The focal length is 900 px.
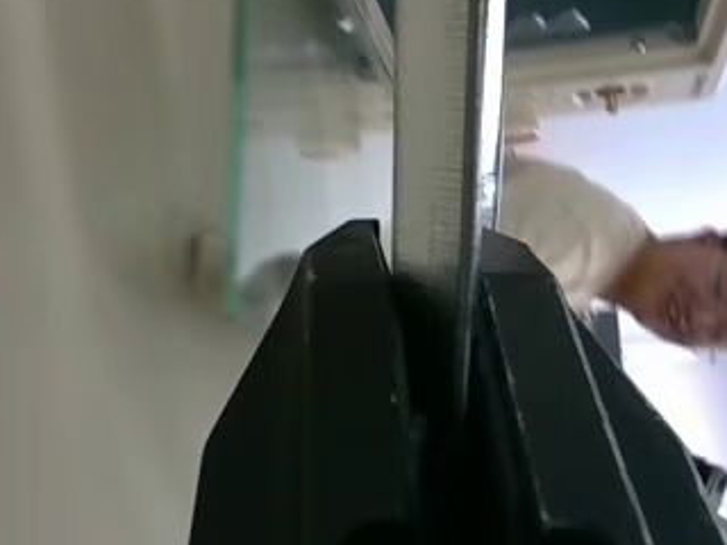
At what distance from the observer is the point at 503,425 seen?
65 mm

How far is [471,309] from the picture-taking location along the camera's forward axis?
0.238ft

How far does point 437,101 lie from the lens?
7.0 centimetres

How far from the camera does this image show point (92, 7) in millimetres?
204

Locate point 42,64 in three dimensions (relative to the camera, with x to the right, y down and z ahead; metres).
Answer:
(-0.069, -0.044, 0.186)

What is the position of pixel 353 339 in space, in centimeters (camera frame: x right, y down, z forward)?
(-0.1, 0.5, 7.0)

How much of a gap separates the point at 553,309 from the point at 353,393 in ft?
0.061

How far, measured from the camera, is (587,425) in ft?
0.211

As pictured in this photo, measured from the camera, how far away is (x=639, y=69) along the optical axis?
487mm

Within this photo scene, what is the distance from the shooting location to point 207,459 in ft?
0.221

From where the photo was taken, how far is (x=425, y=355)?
0.073m

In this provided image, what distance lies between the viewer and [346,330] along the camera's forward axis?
0.234 feet

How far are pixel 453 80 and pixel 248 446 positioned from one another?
3.2 centimetres

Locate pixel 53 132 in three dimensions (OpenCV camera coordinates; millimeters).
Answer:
(-67, -30, 190)

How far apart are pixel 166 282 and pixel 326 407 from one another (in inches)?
7.01

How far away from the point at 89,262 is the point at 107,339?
19 mm
